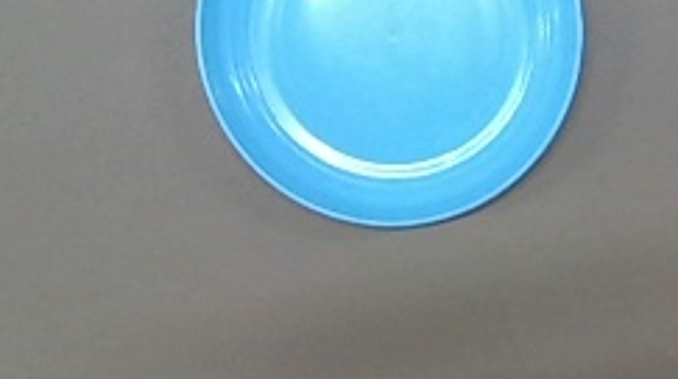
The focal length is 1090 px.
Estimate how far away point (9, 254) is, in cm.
59.2
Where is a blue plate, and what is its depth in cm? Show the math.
Pixel: (389, 29)
Opposite edges: (196, 30), (581, 30)
Span in the image = 581 - 196 = 385 px
Real span ≈ 19.6 cm
Depth = focal length * real span / span in the image = 1090 * 19.6 / 385 = 55.5 cm
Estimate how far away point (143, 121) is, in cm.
58.0
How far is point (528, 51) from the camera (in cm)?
56.5
